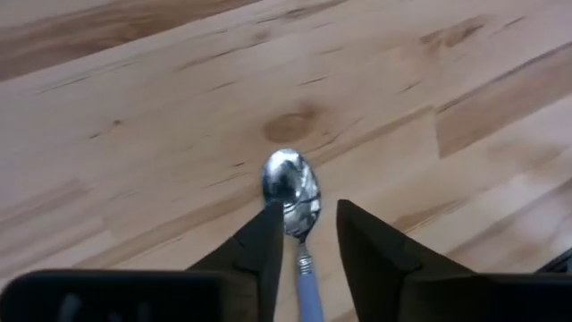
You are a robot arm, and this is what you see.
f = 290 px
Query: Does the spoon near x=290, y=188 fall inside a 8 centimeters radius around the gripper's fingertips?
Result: Yes.
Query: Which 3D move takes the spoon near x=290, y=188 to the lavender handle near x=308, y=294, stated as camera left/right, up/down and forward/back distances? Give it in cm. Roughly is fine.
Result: Right by 1 centimeter, then down by 7 centimeters, then forward by 3 centimeters.
